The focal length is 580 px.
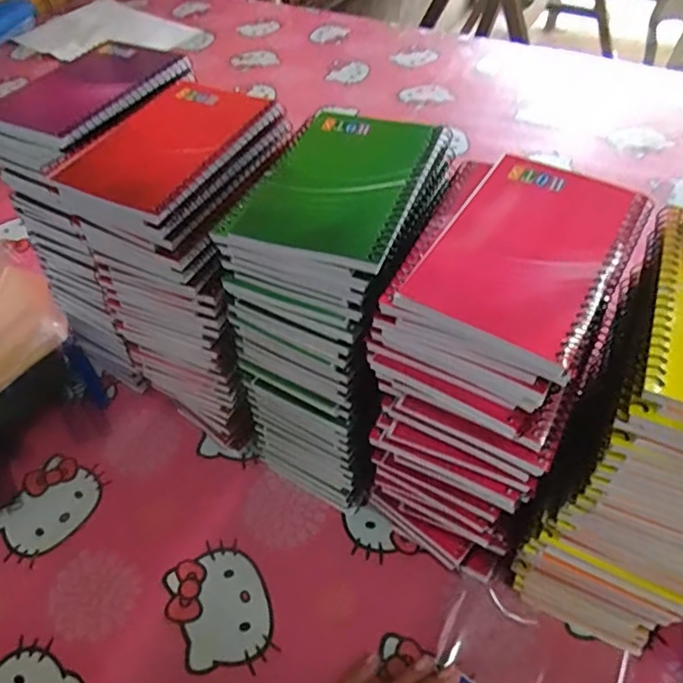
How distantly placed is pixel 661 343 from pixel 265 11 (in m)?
1.113

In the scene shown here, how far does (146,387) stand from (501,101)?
26.88 inches

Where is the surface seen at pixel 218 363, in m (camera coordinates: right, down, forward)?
(-0.091, 0.017, 0.425)

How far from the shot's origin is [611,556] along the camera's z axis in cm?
32.6

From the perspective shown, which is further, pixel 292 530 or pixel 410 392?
pixel 292 530

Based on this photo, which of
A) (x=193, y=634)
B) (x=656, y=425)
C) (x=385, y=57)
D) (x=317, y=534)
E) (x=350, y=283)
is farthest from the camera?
(x=385, y=57)

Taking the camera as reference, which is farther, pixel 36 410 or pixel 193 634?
pixel 36 410

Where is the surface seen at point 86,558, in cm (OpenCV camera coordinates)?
(-19.7, 16.9, 44.6)

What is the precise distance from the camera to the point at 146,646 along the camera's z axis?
0.408 metres

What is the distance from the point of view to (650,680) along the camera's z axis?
0.378 m

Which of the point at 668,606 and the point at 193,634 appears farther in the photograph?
the point at 193,634

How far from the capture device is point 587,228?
0.288m

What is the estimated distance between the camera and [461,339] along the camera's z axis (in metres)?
0.263

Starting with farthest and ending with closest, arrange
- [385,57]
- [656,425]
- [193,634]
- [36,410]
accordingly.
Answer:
[385,57] → [36,410] → [193,634] → [656,425]

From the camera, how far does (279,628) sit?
1.346 ft

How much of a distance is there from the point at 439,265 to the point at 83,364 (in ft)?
1.437

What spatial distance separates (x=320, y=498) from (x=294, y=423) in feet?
0.307

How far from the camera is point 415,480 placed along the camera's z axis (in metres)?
0.388

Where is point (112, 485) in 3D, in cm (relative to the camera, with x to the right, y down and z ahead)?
(-19.4, 12.2, 48.8)

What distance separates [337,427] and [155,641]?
204 mm

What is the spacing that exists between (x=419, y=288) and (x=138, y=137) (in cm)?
23.1

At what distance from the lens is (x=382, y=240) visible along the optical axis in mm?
284

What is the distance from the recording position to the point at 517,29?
7.022ft
